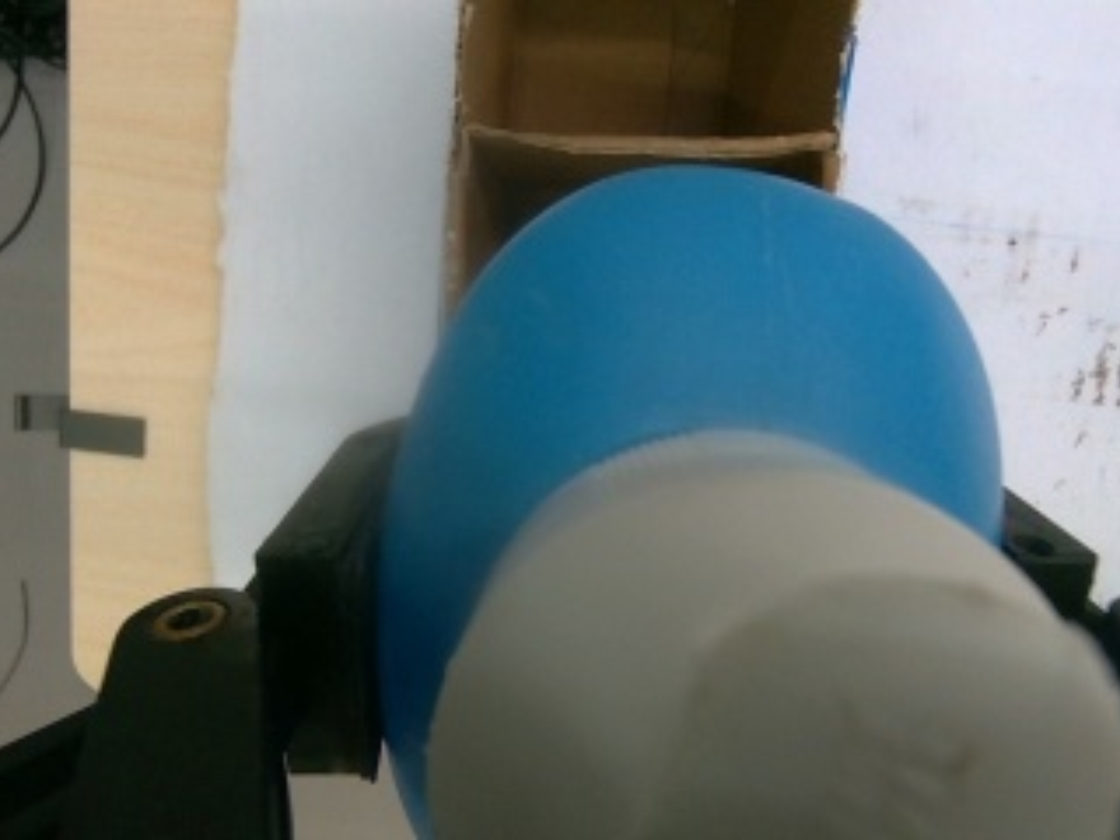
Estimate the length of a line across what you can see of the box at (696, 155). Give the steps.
Physical span ≈ 9.9 cm
Endpoints: (453, 155), (838, 155)
Span in pixels = 838 - 453 = 385 px
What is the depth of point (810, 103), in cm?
21.6
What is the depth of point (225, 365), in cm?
38.0
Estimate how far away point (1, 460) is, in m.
1.069
